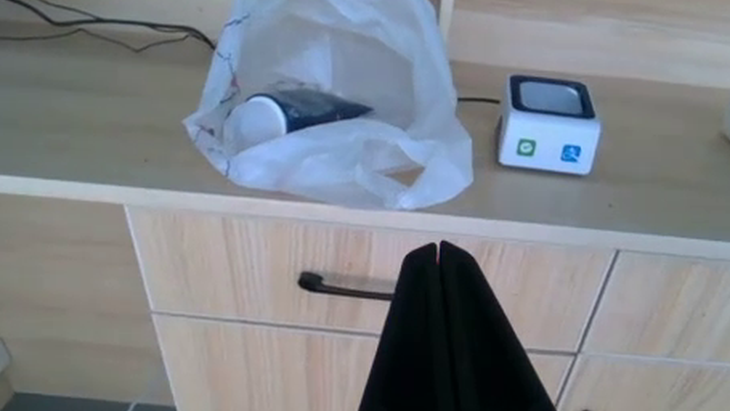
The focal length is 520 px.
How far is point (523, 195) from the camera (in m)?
0.488
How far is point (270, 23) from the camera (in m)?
0.532
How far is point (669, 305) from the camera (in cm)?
49.5
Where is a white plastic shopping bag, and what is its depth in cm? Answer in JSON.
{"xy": [342, 39], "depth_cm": 63.0}
